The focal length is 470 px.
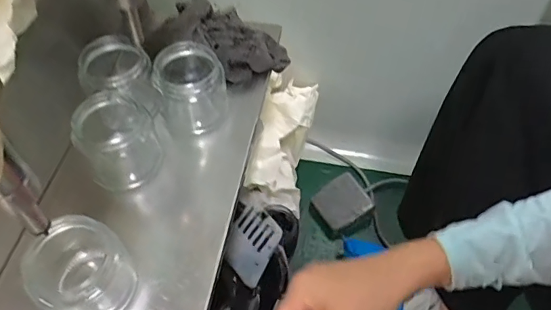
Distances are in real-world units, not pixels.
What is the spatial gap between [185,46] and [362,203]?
41.4 cm

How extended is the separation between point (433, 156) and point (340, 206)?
254 millimetres

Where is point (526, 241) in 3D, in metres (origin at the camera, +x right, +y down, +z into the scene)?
(0.172, 0.059, 0.321)

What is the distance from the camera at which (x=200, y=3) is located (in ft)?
1.634

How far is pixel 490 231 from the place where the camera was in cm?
33.0

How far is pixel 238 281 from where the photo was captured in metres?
0.677

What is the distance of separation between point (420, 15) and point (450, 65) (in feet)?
0.418

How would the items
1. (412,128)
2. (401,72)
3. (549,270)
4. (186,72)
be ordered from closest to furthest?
(549,270) → (186,72) → (401,72) → (412,128)

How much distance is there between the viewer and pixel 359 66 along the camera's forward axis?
670 millimetres

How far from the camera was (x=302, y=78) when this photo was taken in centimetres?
72.2

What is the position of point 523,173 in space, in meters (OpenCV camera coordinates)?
(0.259, 0.019, 0.491)

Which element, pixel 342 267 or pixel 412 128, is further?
pixel 412 128

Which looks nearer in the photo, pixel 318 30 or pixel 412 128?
pixel 318 30

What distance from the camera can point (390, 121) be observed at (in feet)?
2.475

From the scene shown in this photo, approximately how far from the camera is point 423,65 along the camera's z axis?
0.638 meters

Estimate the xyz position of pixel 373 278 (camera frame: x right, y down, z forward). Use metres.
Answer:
(0.071, 0.089, 0.338)

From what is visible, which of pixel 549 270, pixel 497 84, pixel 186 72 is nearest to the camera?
pixel 549 270

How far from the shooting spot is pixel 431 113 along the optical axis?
0.726m

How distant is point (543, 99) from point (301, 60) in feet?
1.140

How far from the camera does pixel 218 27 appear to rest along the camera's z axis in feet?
1.623

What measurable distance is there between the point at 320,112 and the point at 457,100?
33.1 centimetres

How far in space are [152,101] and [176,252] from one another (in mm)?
277
